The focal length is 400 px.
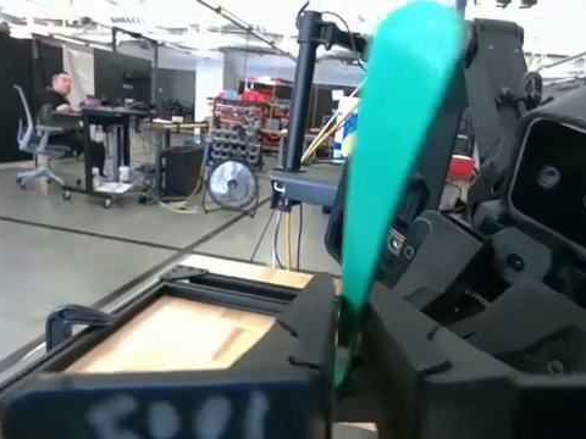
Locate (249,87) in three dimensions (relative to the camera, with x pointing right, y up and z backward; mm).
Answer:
(-515, 1588, -4781)

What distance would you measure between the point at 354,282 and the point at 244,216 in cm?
398.4

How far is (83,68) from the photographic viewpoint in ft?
14.26

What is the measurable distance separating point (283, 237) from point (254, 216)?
9.056 ft

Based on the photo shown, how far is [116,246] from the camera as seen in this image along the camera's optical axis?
302.3cm

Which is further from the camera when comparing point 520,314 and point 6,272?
point 6,272

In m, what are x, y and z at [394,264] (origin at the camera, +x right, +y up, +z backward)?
(0.044, -0.019, -0.167)

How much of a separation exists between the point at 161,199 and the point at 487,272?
4280mm

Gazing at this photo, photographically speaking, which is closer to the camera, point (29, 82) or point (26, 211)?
point (26, 211)

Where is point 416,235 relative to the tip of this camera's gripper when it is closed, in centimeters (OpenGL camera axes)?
(3.5, 1.3, -4.9)

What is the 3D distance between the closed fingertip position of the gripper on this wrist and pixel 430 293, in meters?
0.04

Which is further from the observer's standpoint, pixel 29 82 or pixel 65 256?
pixel 29 82

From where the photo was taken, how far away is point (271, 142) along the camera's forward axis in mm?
4777

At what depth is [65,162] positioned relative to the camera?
482.6 centimetres

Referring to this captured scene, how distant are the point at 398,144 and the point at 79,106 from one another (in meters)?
4.79

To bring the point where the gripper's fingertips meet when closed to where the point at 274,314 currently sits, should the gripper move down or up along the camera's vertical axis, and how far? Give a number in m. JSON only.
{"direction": "down", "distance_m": 0.124}

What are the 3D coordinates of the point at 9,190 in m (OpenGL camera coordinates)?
(-2.965, 0.299, -4.249)

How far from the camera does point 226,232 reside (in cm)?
355.9

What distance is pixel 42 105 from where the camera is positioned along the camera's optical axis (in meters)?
4.39

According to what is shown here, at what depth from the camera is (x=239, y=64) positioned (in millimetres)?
4802

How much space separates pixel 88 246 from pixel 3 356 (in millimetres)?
1329

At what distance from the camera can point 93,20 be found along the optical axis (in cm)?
468.1

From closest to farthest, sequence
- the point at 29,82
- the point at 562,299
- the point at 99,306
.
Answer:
the point at 562,299 → the point at 99,306 → the point at 29,82

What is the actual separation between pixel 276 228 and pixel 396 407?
1.14 meters

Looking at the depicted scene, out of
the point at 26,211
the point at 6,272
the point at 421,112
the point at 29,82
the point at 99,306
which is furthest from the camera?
the point at 29,82

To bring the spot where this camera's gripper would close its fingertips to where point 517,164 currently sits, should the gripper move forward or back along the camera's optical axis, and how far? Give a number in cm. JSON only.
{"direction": "forward", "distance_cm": 3.4}

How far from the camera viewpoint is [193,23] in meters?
4.67
